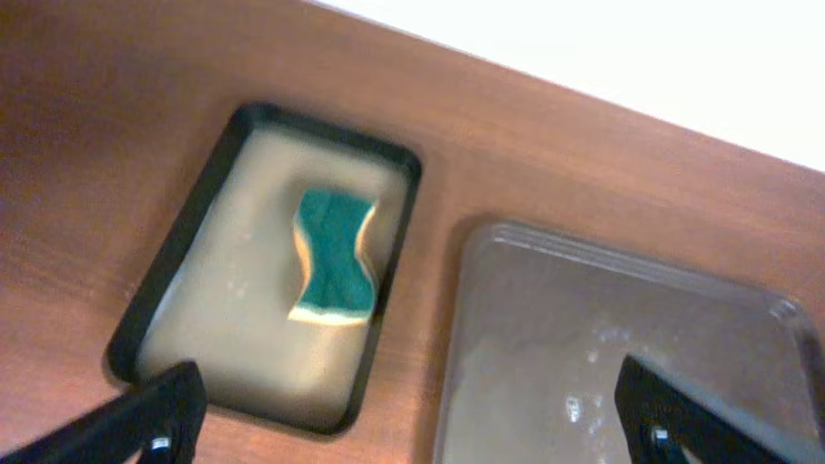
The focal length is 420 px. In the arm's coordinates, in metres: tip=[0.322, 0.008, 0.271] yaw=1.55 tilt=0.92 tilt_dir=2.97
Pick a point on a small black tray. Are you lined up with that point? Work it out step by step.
Small black tray: at (401, 160)
Going straight down, the gripper lands at: (344, 416)
Offset right in the image ~ 0.037 m
Offset up in the image ~ 0.242 m
Image right, in the arm's axes = (cos(yaw), sin(yaw)) = (cos(1.55), sin(1.55)) = (0.021, 1.000)
Image up, in the arm's axes = (-sin(yaw), cos(yaw)) = (-1.000, 0.021)
Move = offset right * image right + offset up * image up = 0.037 * (0.021, 1.000) + 0.242 * (-1.000, 0.021) = (-0.241, 0.042) m
Goal = tip + move = (0.322, 0.008) + (-0.241, 0.042) = (0.081, 0.050) m
Distance to move = sqrt((-0.241)**2 + 0.042**2) = 0.245 m
Lined up (within 0.02 m)? 0.245 >= 0.02, so no
